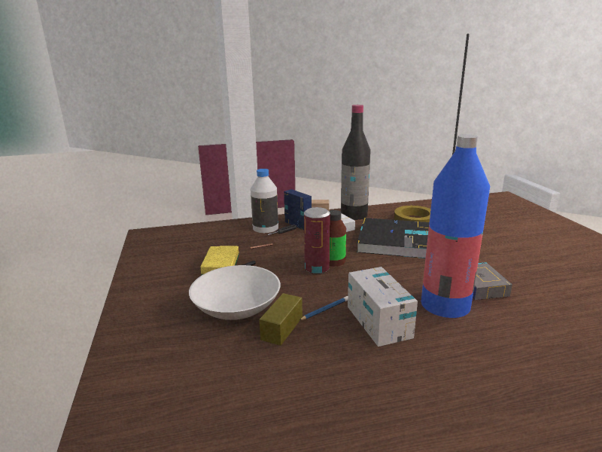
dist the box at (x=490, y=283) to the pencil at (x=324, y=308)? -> Around 31.8 centimeters
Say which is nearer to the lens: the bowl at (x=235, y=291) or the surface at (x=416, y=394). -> The surface at (x=416, y=394)
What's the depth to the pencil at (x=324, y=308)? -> Around 79.0 centimeters
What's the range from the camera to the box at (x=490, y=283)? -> Around 82.0 centimeters
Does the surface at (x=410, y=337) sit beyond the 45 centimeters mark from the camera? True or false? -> True
